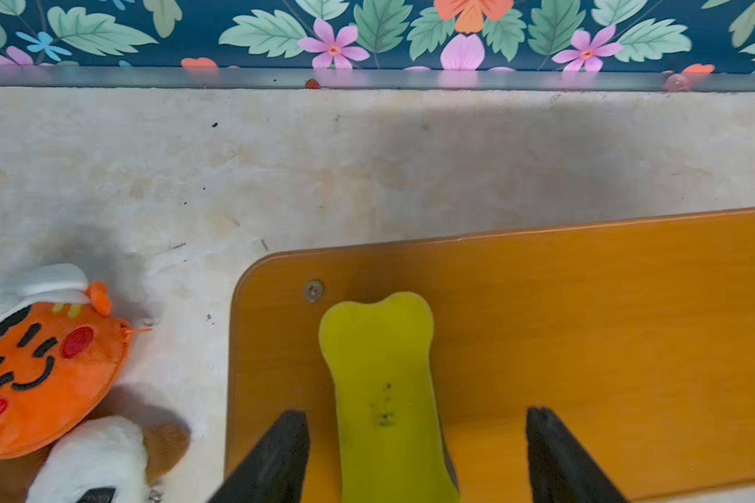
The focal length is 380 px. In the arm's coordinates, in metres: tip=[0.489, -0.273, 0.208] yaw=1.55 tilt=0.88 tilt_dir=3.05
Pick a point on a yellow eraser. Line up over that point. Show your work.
Yellow eraser: pixel (401, 497)
Where the gripper would land: (416, 420)
Gap right in the picture: about -0.005 m
Gap up in the picture: about -0.019 m
Picture right, in the arm's axes = (cos(yaw), sin(yaw)) = (cos(1.55), sin(1.55)) = (0.021, 1.000)
Picture up, in the arm's axes = (-sin(yaw), cos(yaw)) = (-1.000, 0.021)
Move = gap right * picture right + gap up * picture up = -0.005 * (0.021, 1.000) + (-0.019) * (-1.000, 0.021) = (0.019, -0.005) m
Goal = tip + move = (0.489, -0.273) + (0.019, -0.005) = (0.508, -0.278) m
Length of the move = sqrt(0.019^2 + (-0.005)^2) = 0.01965 m
Lined up already (within 0.02 m)? 0.01965 < 0.02, so yes
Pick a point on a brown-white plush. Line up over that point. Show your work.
Brown-white plush: pixel (72, 492)
Where the gripper would land: (416, 420)
Gap right in the picture: about -0.181 m
Gap up in the picture: about -0.042 m
Picture right, in the arm's axes = (cos(yaw), sin(yaw)) = (cos(1.55), sin(1.55)) = (0.021, 1.000)
Picture up, in the arm's axes = (-sin(yaw), cos(yaw)) = (-1.000, 0.021)
Move = gap right * picture right + gap up * picture up = -0.181 * (0.021, 1.000) + (-0.042) * (-1.000, 0.021) = (0.038, -0.182) m
Goal = tip + move = (0.489, -0.273) + (0.038, -0.182) = (0.527, -0.455) m
Length of the move = sqrt(0.038^2 + (-0.182)^2) = 0.186 m
Lined up already (within 0.02 m)? 0.186 >= 0.02, so no
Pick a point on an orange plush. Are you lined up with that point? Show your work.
Orange plush: pixel (4, 376)
Where the gripper would land: (416, 420)
Gap right in the picture: about -0.217 m
Gap up in the picture: about 0.013 m
Picture right, in the arm's axes = (cos(yaw), sin(yaw)) = (cos(1.55), sin(1.55)) = (0.021, 1.000)
Picture up, in the arm's axes = (-sin(yaw), cos(yaw)) = (-1.000, 0.021)
Move = gap right * picture right + gap up * picture up = -0.217 * (0.021, 1.000) + 0.013 * (-1.000, 0.021) = (-0.018, -0.217) m
Goal = tip + move = (0.489, -0.273) + (-0.018, -0.217) = (0.471, -0.490) m
Length of the move = sqrt((-0.018)^2 + (-0.217)^2) = 0.218 m
Lined up (within 0.02 m)? 0.218 >= 0.02, so no
